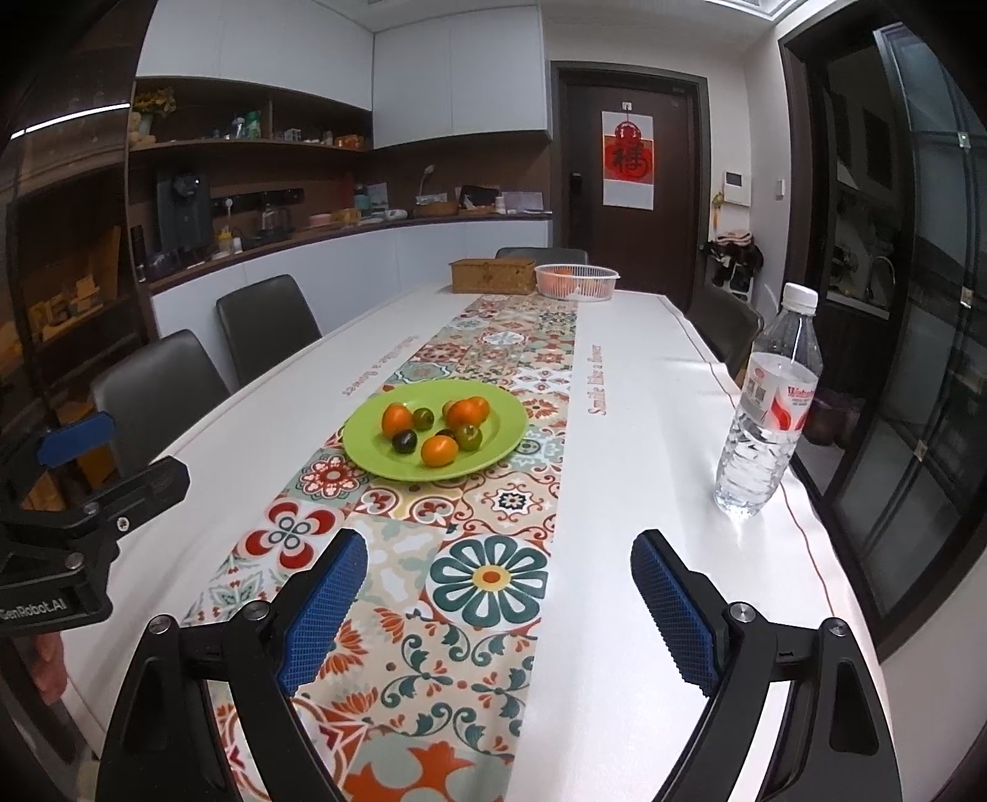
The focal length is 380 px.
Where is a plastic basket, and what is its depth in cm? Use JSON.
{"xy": [563, 282], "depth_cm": 99.5}
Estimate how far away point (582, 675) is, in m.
0.203
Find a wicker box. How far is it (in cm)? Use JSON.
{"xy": [509, 277], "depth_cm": 107.7}
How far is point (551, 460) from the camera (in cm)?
40.1
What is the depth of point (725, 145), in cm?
149.6
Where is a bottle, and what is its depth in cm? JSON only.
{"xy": [786, 360], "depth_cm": 23.2}
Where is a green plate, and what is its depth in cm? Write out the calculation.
Position in the image: (364, 443)
Endpoints: (344, 444), (526, 415)
Size in the image = sqrt((526 - 344)^2 + (444 - 415)^2) = 184 px
Real size: about 21.2 cm
Distance from the camera = focal length * real size / size in the image = 380 * 21.2 / 184 = 43.8 cm
